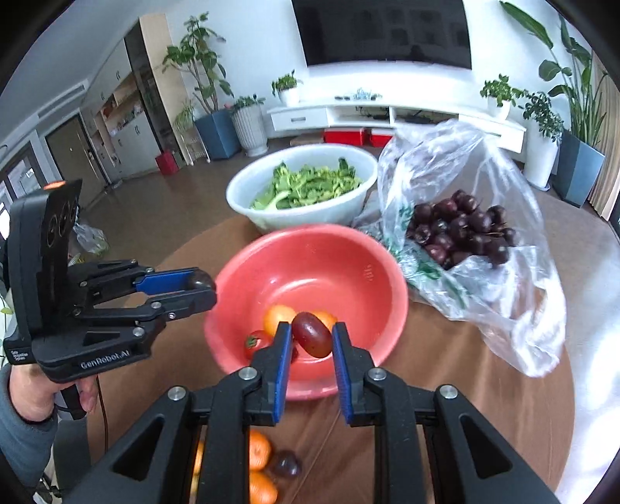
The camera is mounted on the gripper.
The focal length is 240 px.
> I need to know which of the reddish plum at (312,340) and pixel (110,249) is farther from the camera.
pixel (110,249)
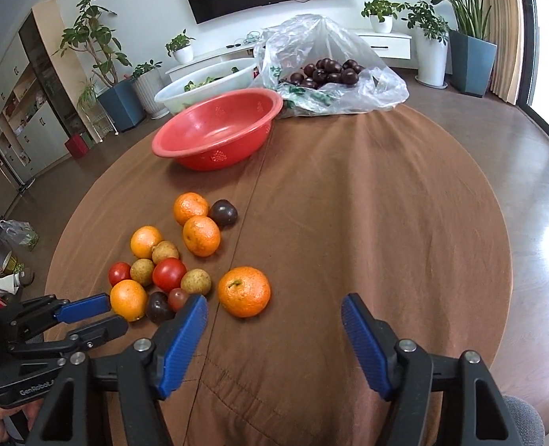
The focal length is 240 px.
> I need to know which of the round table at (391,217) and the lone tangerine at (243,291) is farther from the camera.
round table
